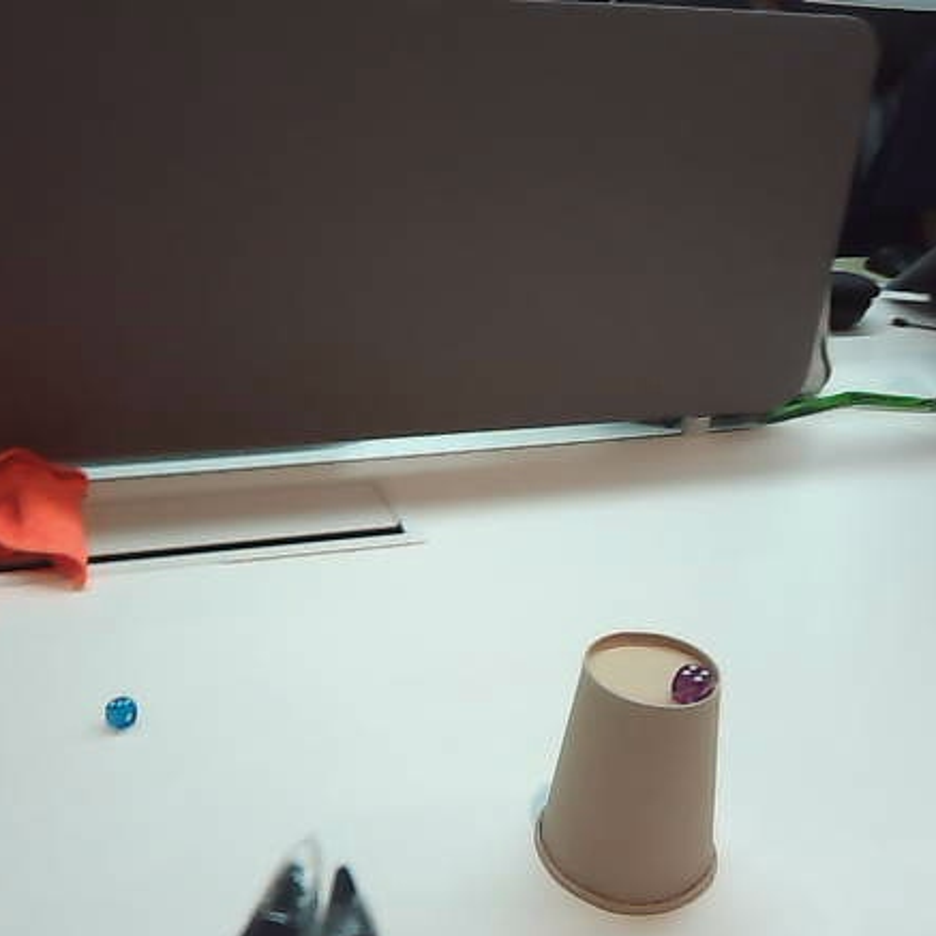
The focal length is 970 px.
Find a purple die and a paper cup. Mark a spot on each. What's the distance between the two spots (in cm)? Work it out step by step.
Purple die: pixel (690, 682), depth ≈ 36.8 cm
Paper cup: pixel (630, 778), depth ≈ 37.2 cm
Offset across the image ≈ 4.3 cm
Depth offset = 37.2 - 36.8 = 0.4 cm
Distance = √(offset across the image² + depth offset²) = √(4.3² + 0.4²) = 4.3 cm
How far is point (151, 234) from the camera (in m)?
0.663
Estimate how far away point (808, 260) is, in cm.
82.9
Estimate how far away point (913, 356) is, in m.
1.147
